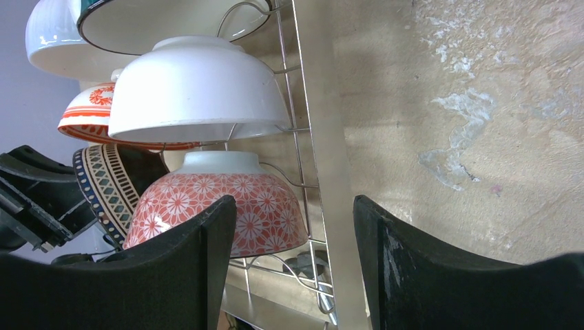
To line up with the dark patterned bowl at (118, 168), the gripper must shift left.
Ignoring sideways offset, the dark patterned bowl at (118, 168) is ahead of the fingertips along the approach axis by 6.4 cm.
